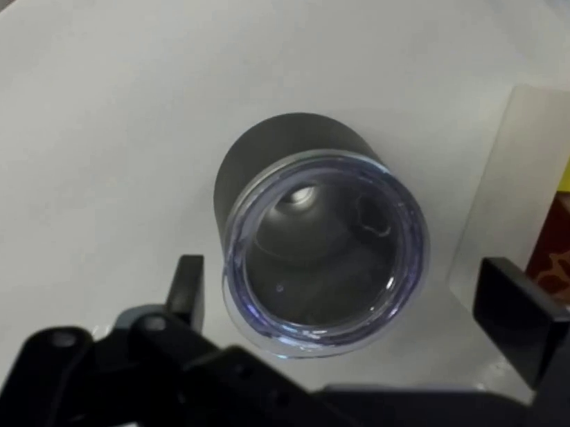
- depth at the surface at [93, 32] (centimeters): 26.9
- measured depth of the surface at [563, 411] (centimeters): 8.5
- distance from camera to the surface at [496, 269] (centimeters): 15.2
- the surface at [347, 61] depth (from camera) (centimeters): 28.9
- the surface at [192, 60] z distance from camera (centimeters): 28.0
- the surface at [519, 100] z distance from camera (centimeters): 29.7
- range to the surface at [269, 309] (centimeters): 20.5
